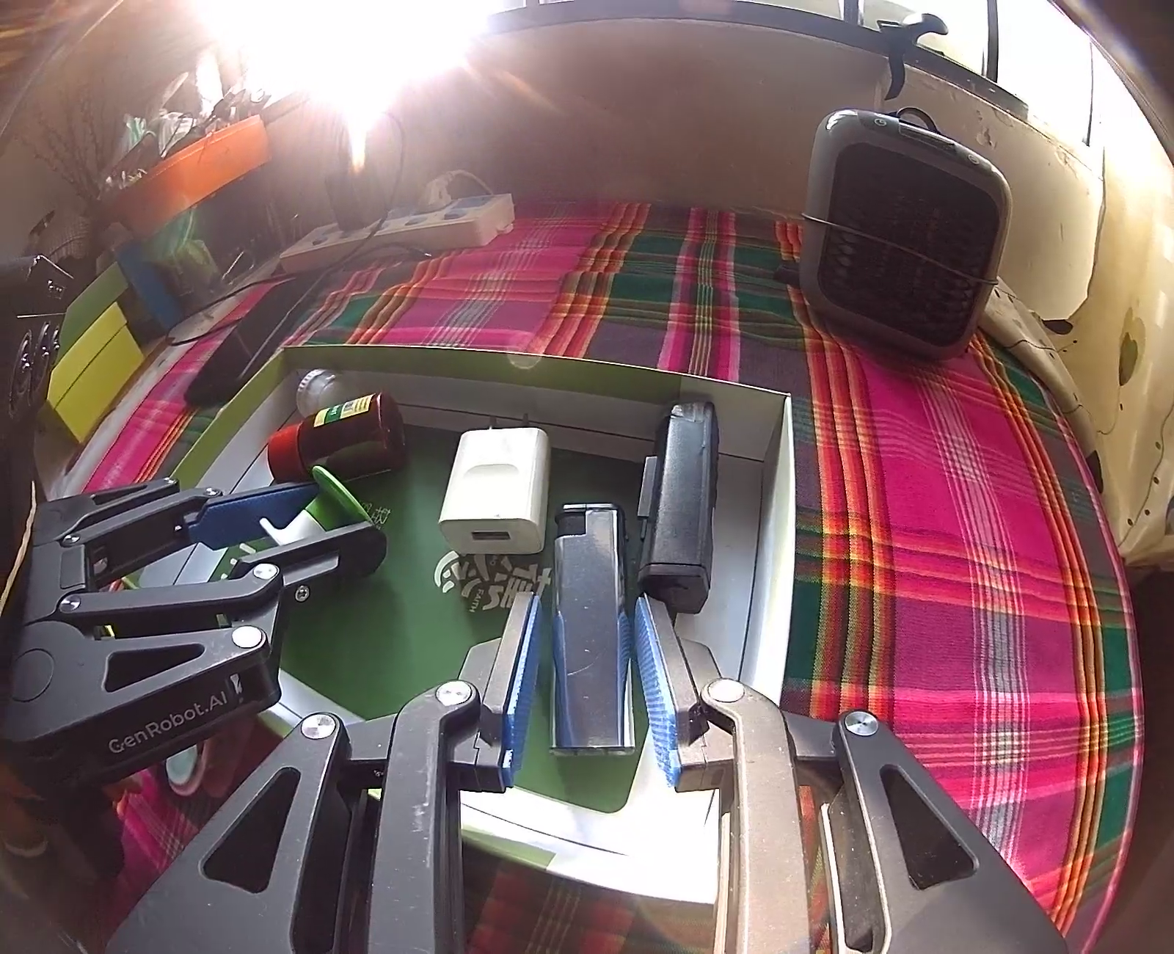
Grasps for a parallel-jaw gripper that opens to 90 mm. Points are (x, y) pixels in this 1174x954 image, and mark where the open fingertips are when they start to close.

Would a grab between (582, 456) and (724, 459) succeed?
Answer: No

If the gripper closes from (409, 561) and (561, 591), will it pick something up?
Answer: No

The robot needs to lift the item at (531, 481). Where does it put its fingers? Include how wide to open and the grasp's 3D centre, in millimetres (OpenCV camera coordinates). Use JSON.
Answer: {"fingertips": [[432, 503], [582, 500]], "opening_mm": 55, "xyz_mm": [-28, 3, 156]}

